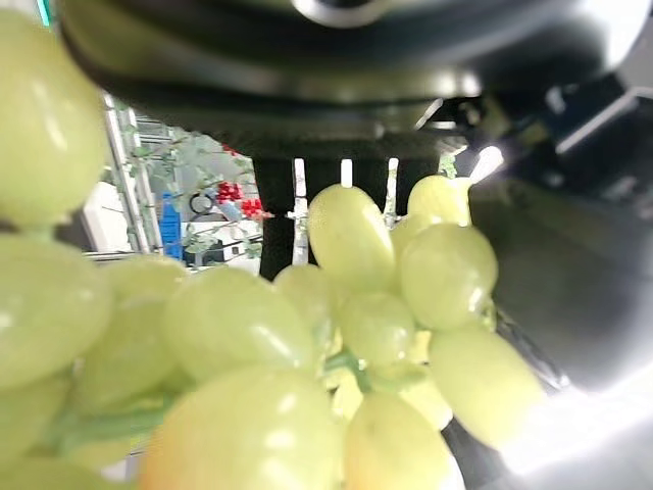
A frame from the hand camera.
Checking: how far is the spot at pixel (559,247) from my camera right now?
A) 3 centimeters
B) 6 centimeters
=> B) 6 centimeters
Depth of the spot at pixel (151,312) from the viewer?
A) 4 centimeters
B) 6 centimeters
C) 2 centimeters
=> B) 6 centimeters
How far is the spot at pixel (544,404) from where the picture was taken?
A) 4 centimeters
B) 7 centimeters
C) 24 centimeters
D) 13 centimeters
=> B) 7 centimeters
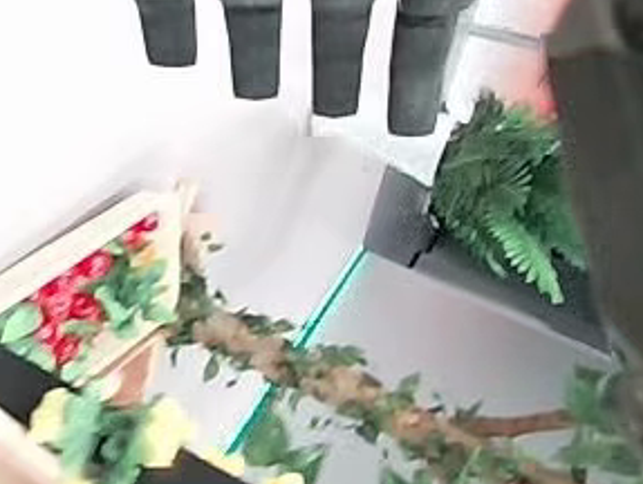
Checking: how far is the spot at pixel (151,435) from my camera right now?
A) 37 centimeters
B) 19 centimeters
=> A) 37 centimeters
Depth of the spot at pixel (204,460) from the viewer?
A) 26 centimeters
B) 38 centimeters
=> B) 38 centimeters
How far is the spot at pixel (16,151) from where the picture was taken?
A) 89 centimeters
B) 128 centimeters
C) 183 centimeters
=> A) 89 centimeters
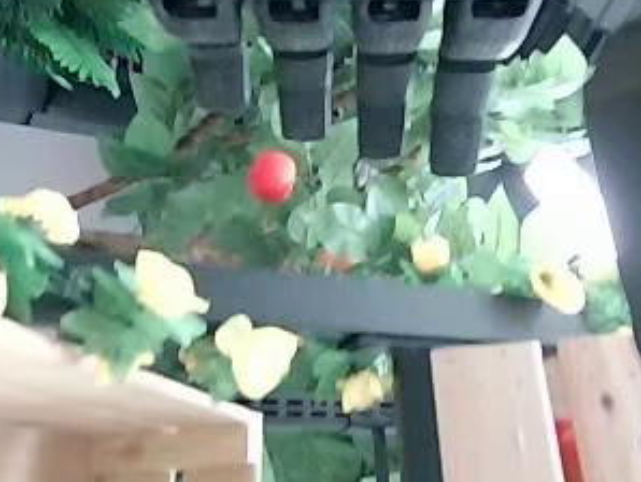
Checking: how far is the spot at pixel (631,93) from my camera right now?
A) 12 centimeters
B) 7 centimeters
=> B) 7 centimeters
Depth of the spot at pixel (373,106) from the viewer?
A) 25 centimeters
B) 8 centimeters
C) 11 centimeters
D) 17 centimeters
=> D) 17 centimeters
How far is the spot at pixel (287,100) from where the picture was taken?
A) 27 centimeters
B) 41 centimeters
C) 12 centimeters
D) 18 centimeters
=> D) 18 centimeters
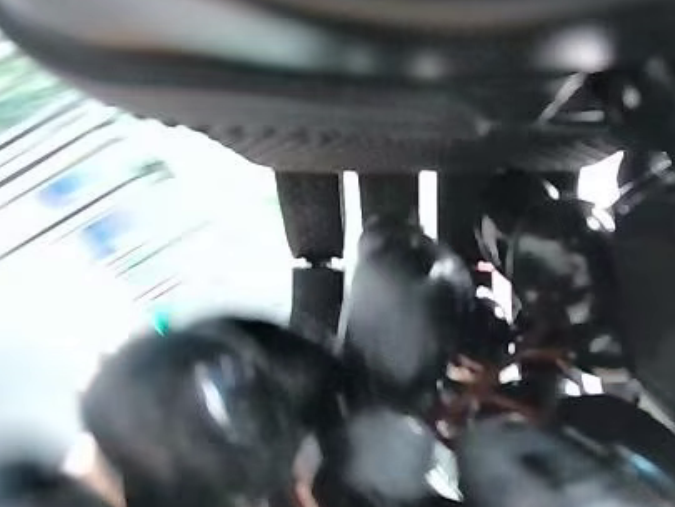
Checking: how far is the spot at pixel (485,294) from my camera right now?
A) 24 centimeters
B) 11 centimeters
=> B) 11 centimeters
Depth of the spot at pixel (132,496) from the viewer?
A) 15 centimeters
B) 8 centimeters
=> B) 8 centimeters
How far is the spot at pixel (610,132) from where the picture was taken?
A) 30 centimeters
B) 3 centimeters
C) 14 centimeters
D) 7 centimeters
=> D) 7 centimeters
